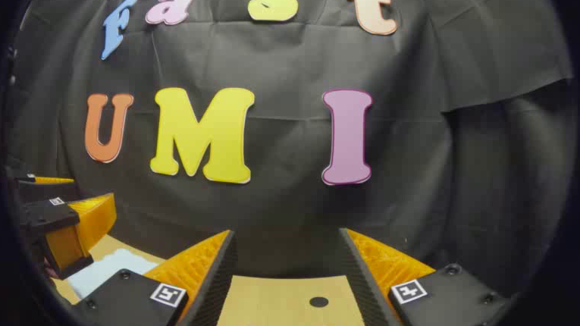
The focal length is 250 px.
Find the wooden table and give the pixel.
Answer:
(286, 312)

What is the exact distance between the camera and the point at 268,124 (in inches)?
27.34

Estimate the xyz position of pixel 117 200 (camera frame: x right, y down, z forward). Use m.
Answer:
(-0.642, 0.192, 0.734)

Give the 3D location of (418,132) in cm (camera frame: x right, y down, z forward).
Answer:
(44.2, -10.4, 73.6)

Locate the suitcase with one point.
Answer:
(108, 269)

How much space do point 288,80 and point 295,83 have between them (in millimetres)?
25

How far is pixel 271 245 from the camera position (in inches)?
27.58

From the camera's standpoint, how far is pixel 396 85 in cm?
71.9

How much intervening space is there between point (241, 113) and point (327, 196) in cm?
37.8

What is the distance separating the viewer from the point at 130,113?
0.749 m

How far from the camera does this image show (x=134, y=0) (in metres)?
0.784

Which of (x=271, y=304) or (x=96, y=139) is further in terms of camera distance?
(x=96, y=139)

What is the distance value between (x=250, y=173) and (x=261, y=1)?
73.7 centimetres

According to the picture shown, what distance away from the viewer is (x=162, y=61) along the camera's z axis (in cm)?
74.3

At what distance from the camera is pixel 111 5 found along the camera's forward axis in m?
0.790

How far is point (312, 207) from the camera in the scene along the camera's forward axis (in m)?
0.689

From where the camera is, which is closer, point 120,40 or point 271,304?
point 271,304

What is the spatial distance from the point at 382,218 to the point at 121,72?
1.171 m
